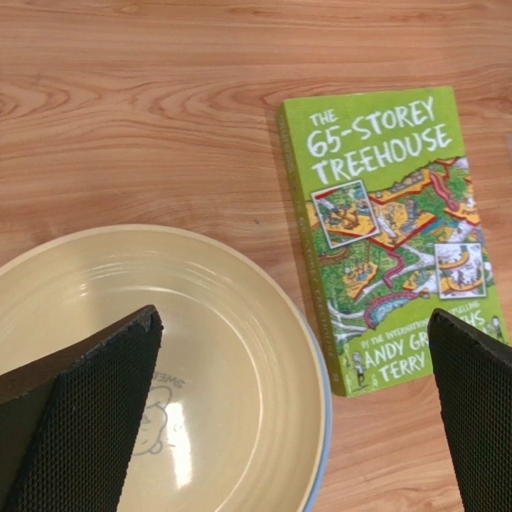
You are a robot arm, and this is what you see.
Would a gripper nudging the green book straight to the image's closest side edge push it right or left?
(A) left
(B) right
B

Assuming x increases rightward, does the green book have a smaller x-coordinate than the image's centre pixel?
(A) no
(B) yes
A

